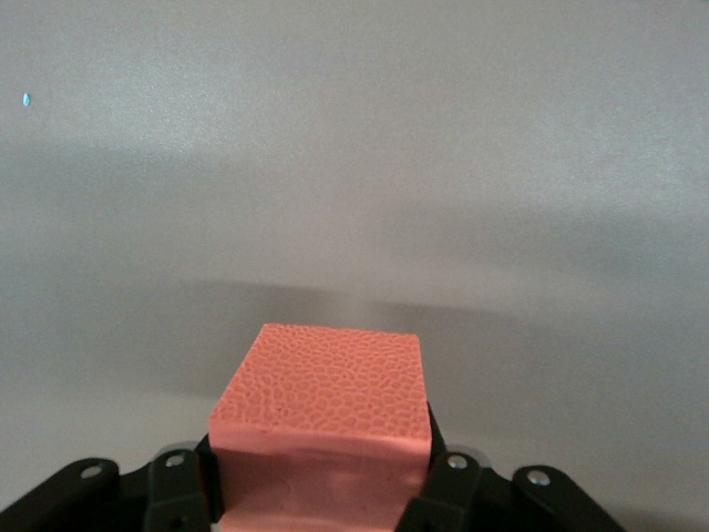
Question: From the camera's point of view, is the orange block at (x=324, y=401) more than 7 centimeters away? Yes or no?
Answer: Yes.

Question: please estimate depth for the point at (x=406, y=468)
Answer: 11.4 centimeters.

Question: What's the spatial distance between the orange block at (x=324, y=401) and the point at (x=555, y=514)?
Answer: 6.3 centimeters.

